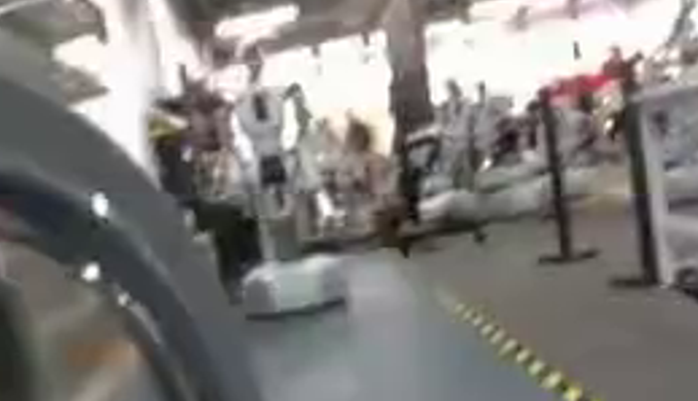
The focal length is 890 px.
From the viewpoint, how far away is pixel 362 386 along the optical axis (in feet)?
10.600

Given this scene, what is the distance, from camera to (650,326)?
10.803ft

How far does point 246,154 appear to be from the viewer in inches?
205.48

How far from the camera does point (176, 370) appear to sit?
578 mm

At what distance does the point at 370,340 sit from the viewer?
161.41 inches
